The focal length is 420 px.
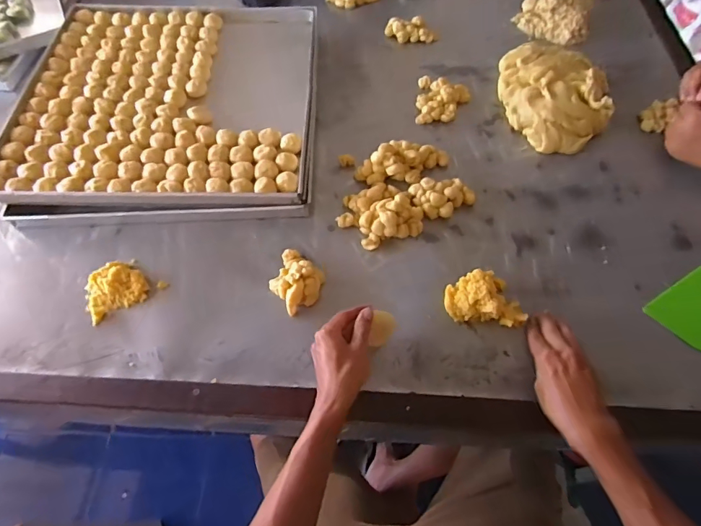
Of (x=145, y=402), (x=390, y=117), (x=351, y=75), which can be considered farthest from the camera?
(x=351, y=75)

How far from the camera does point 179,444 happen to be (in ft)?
4.014

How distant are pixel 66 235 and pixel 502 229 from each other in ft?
2.335

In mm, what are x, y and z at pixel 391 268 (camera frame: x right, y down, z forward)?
(63, 8, 644)

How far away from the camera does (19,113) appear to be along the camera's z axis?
73.9 cm

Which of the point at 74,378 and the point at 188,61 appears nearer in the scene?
the point at 74,378

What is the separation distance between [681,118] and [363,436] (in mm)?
697

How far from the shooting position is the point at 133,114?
760mm

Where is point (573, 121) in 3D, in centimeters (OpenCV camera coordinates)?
(37.1, -23.5, 70.4)

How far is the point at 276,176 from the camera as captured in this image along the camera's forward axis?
2.257 feet

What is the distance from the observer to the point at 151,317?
621 mm

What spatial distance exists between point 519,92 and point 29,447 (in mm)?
1923

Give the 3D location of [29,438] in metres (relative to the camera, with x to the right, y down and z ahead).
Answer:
(-1.161, 0.633, 1.529)

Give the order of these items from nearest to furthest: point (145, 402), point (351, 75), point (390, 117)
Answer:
point (145, 402) → point (390, 117) → point (351, 75)

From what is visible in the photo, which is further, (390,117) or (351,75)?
(351,75)

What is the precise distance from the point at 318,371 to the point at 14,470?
1.672 m

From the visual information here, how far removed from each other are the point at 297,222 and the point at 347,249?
3.83 inches

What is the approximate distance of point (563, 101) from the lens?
72.6 cm

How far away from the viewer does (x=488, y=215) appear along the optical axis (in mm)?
683

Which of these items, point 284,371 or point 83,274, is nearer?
point 284,371

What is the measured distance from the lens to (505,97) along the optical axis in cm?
79.2

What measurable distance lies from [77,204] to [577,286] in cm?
77.1

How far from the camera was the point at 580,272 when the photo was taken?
0.616 m
